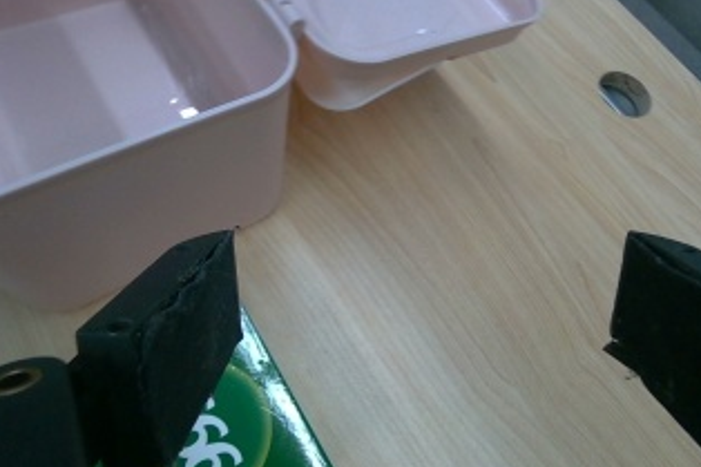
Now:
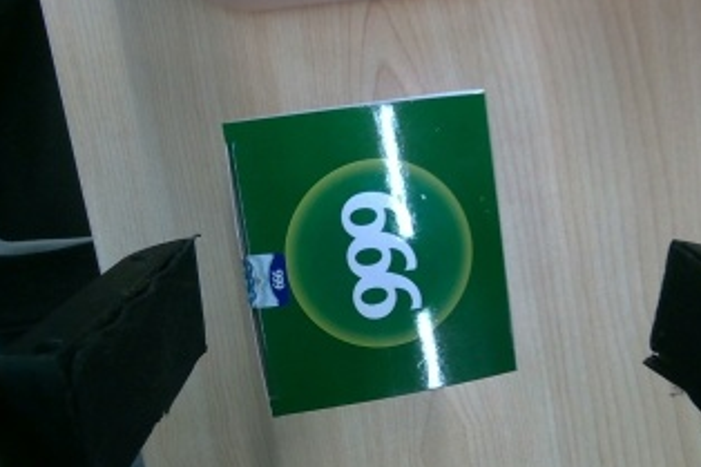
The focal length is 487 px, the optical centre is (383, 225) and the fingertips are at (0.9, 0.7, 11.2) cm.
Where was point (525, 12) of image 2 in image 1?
[288, 229]
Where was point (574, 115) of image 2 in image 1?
[352, 279]
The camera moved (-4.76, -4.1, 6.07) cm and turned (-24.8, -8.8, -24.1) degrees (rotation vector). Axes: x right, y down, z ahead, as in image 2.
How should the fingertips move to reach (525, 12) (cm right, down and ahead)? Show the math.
Same point in image 1: (288, 229)
Lens distortion: small
With the camera's turn undone = (288, 229) rotated by (24.8, 8.8, 24.1) degrees = (411, -15)
Disparity in x = 411 − 525 = -114 px
Pixels from centre = 411 − 383 = 28 px
Depth = (focal length × move right − pixels from centre × move ahead) ÷ disparity = (487 × (-4.76) − 28 × 6.07) ÷ (-114) = (-2318.12 − 169.96) ÷ (-114) = -2488.08 ÷ (-114) = 21.8 cm
Right of the camera = (x − centre x) × depth ÷ focal length = (525 − 383) × 21.8 ÷ 487 = 6.4 cm
Down from the camera = (y − centre y) × depth ÷ focal length = (12 − 225) × 21.8 ÷ 487 = -9.5 cm
Offset = (right, down, depth) − fingertips = (6.4, -9.5, 21.8) − (0.9, 0.7, 11.2) = (5.5, -10.2, 10.6) cm
Between the fingers? no
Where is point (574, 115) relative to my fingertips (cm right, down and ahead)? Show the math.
Same point in image 1: (352, 279)
Lens distortion: small
With the camera's turn undone = (352, 279) rotated by (24.8, 8.8, 24.1) degrees = (452, 66)
Disparity in x = 452 − 574 = -122 px
Pixels from centre = 452 − 383 = 69 px
Depth = (focal length × move right − pixels from centre × move ahead) ÷ disparity = (487 × (-4.76) − 69 × 6.07) ÷ (-122) = (-2318.12 − 418.83) ÷ (-122) = -2736.95 ÷ (-122) = 22.4 cm
Right of the camera = (x − centre x) × depth ÷ focal length = (574 − 383) × 22.4 ÷ 487 = 8.8 cm
Down from the camera = (y − centre y) × depth ÷ focal length = (115 − 225) × 22.4 ÷ 487 = -5.1 cm
Offset = (right, down, depth) − fingertips = (8.8, -5.1, 22.4) − (0.9, 0.7, 11.2) = (7.9, -5.8, 11.2) cm
Between the fingers? no
